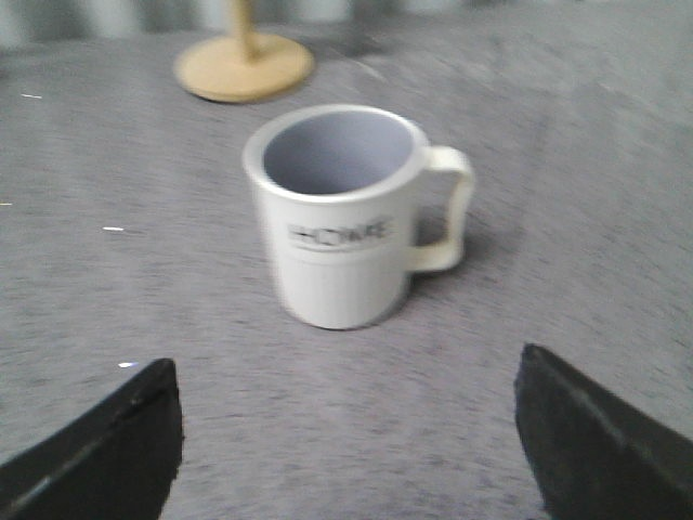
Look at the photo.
### What's the distance to point (317, 502) from the camera position? No need to be exact. Don't use digits.
Nine inches.

### which one is more distant point (138, 207) or point (100, 82)
Point (100, 82).

### what is distance between point (575, 31) and point (422, 332)
No need to be exact. Don't use digits.
Seventeen inches.

### Is the gap between the camera and point (561, 130) smaller than 7.7 inches? Yes or no?
No.

### So how far is point (561, 130) from point (138, 207)? No need to be exact. Don't use digits.
Thirteen inches.

